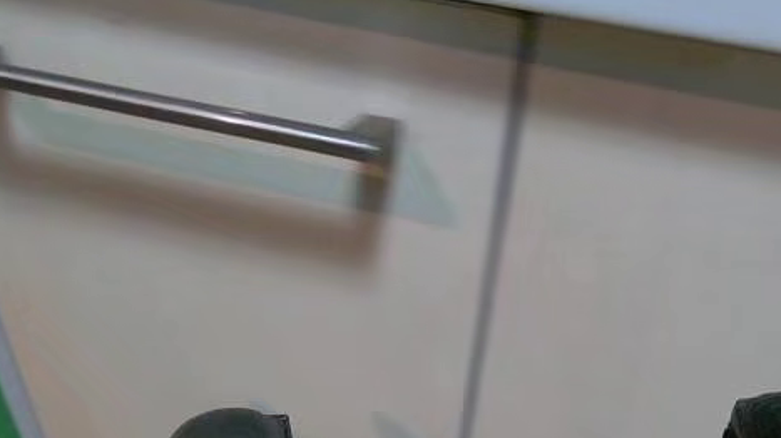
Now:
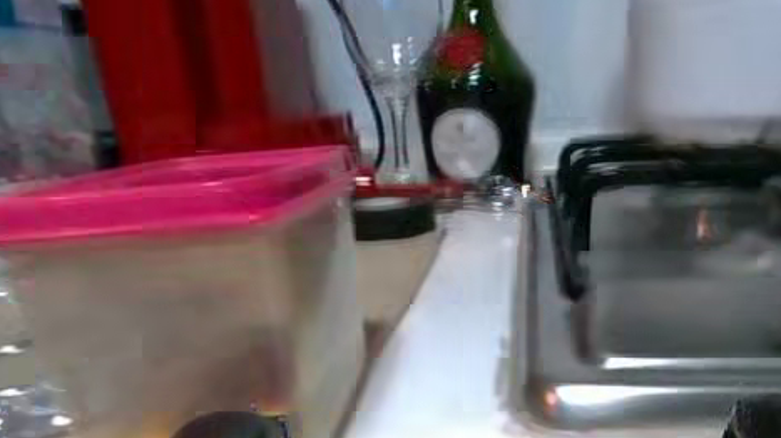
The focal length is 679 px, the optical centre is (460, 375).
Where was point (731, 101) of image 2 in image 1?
out of view
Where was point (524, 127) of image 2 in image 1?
out of view
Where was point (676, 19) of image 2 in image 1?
out of view
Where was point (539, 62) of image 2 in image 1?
out of view
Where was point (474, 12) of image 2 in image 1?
out of view
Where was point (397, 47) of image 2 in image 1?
out of view
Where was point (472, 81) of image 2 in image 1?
out of view
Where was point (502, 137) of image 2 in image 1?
out of view
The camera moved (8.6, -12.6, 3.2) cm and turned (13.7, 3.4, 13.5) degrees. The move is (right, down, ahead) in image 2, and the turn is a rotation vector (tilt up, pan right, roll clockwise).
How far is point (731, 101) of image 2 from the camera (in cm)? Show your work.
Same point in image 1: out of view, so can't triangulate
Estimated depth ≈ 44.3 cm
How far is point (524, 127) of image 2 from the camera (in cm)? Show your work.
Same point in image 1: out of view, so can't triangulate
Estimated depth ≈ 56.2 cm
